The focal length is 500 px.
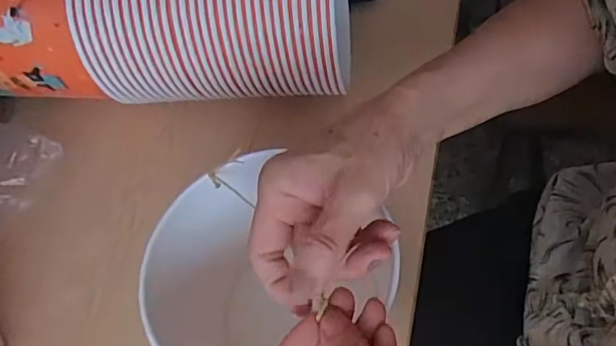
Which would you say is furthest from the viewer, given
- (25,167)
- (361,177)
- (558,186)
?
(25,167)

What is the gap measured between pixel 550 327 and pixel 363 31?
73.5cm

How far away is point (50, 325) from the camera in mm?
476

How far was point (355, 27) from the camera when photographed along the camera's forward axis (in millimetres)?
968

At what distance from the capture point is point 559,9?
1.161 ft

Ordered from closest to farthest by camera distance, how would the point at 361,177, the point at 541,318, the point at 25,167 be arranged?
the point at 361,177 → the point at 541,318 → the point at 25,167

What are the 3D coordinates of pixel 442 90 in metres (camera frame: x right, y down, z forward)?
(0.087, -0.053, 0.306)

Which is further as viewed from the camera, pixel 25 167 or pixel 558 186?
pixel 25 167

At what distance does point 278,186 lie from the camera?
0.947 ft

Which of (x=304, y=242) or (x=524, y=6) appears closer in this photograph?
(x=304, y=242)

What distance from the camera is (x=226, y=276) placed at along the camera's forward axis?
412 mm

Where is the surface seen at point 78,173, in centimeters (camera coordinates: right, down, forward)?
(-21.3, -0.1, 52.1)

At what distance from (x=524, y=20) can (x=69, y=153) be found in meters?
0.435

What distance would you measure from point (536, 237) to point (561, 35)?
18.4 centimetres

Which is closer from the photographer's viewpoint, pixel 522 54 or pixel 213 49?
pixel 522 54

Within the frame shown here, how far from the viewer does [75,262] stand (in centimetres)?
48.9

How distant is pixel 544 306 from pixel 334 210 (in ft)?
0.774

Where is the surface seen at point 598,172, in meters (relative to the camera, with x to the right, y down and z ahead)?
(0.284, 0.001, 0.444)

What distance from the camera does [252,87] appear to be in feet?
1.714

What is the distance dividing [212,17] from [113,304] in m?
0.279

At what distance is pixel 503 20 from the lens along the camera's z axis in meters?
0.342

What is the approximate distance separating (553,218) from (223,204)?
0.290 m

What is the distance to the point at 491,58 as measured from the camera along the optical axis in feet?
1.060
